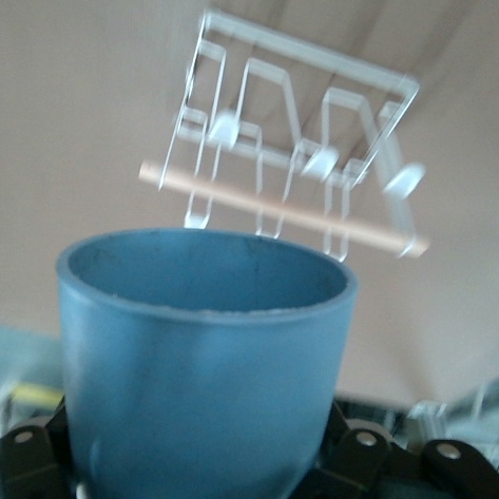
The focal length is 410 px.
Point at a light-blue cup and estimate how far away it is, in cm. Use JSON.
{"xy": [204, 338], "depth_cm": 7.7}
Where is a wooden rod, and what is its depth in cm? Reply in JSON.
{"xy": [361, 232], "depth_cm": 34.3}
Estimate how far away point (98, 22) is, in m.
0.403
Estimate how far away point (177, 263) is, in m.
0.139
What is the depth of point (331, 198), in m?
0.550
